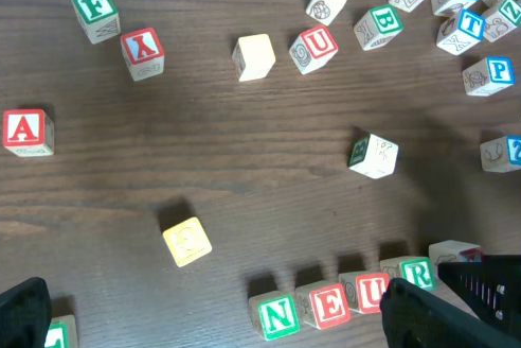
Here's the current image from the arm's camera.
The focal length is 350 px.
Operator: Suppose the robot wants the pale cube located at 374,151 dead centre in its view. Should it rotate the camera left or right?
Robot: right
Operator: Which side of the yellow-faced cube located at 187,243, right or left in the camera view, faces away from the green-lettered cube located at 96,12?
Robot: right
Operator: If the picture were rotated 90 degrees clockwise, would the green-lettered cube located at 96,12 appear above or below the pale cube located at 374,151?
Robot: above
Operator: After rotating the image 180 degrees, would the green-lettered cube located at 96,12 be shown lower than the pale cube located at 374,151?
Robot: yes
